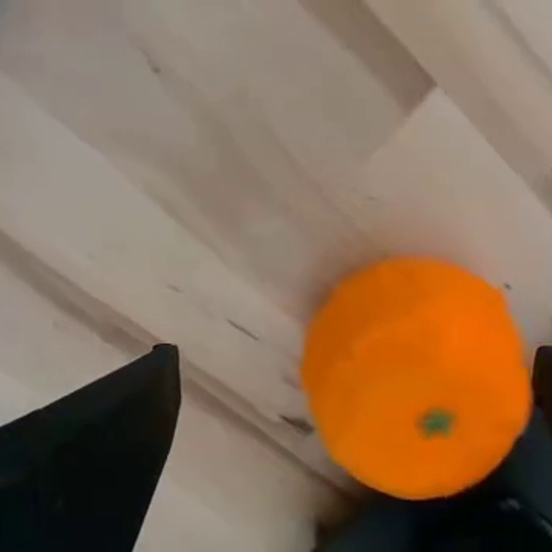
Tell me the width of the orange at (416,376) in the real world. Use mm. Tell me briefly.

Roughly 67 mm.

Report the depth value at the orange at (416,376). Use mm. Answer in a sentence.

That's 139 mm.

